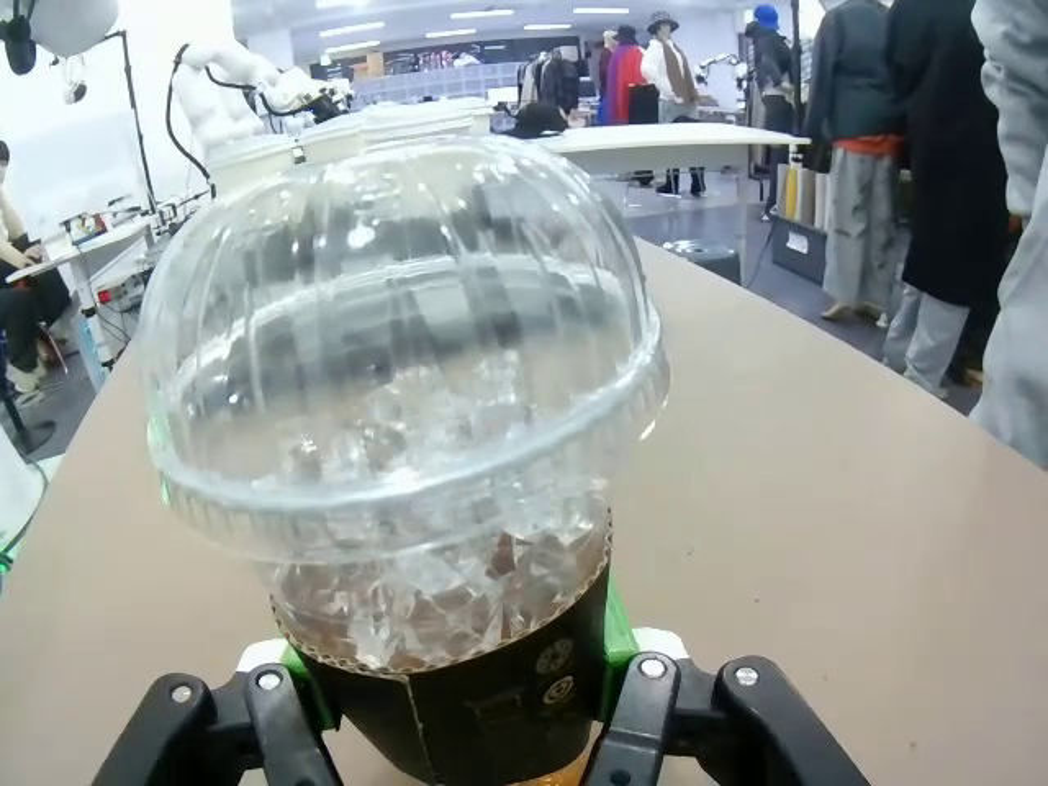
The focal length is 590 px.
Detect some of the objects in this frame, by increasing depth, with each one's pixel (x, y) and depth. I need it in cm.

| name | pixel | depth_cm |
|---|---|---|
| mannequin | [955, 267] | 154.6 |
| white table | [77, 257] | 162.9 |
| white table | [724, 146] | 182.8 |
| black hat | [537, 120] | 188.7 |
| mannequin | [852, 107] | 208.6 |
| mannequin | [773, 64] | 357.3 |
| mannequin | [664, 64] | 460.8 |
| mannequin | [624, 71] | 508.4 |

